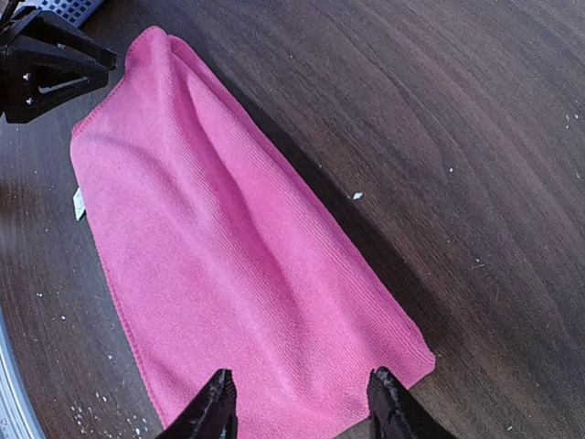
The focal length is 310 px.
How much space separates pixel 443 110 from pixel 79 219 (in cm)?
28.7

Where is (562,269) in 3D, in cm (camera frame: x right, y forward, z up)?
(14.3, 12.3, -2.8)

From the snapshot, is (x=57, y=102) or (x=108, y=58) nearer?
(x=57, y=102)

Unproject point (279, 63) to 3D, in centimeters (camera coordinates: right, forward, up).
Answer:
(-1.2, 19.2, 10.4)

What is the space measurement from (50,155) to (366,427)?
37.7 cm

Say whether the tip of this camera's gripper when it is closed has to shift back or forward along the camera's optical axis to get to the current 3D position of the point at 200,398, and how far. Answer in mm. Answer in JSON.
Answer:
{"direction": "back", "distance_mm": 21}

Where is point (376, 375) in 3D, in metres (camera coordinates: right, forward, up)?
(0.024, 0.084, -0.048)

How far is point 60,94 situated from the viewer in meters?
0.17

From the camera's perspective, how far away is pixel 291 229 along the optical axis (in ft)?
0.51

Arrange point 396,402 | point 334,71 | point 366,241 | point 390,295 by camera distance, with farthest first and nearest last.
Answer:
point 334,71
point 366,241
point 390,295
point 396,402

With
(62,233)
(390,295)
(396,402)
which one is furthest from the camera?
(62,233)

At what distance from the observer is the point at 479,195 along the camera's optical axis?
144 millimetres

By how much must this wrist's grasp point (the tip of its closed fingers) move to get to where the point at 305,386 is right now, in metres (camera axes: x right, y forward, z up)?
(0.003, 0.042, -0.027)

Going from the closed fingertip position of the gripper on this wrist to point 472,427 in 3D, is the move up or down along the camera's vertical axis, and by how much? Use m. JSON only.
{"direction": "down", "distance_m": 0.058}

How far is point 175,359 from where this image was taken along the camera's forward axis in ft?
0.53

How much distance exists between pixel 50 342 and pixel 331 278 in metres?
0.28

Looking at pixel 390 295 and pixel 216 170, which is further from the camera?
pixel 216 170

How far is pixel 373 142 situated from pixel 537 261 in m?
0.11

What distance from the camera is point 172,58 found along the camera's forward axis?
200mm

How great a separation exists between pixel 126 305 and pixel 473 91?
9.97 inches

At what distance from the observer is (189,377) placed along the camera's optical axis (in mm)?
156

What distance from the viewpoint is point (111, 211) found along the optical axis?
0.635ft

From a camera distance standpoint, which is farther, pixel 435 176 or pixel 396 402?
pixel 435 176

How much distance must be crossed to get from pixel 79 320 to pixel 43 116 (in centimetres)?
26.8

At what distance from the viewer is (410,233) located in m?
0.15

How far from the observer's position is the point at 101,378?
0.19m

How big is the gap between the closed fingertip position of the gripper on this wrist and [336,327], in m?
0.05
